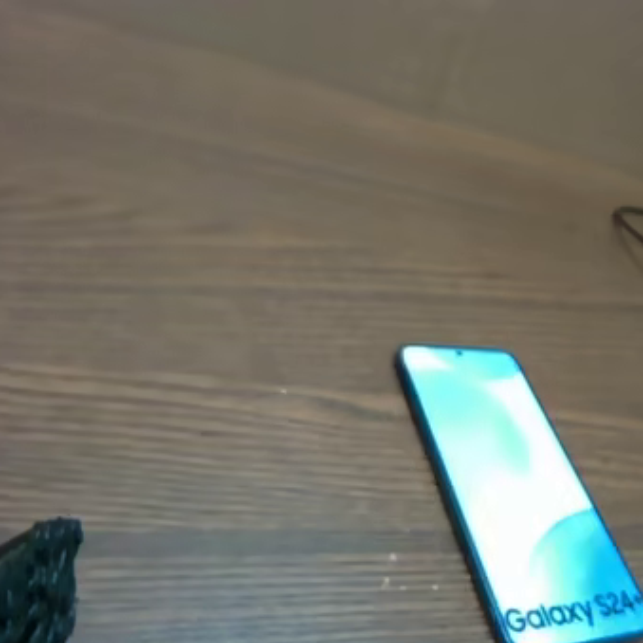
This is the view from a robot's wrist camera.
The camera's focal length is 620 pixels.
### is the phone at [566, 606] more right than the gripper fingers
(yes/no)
yes

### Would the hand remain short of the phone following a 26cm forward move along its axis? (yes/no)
no

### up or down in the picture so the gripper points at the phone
down

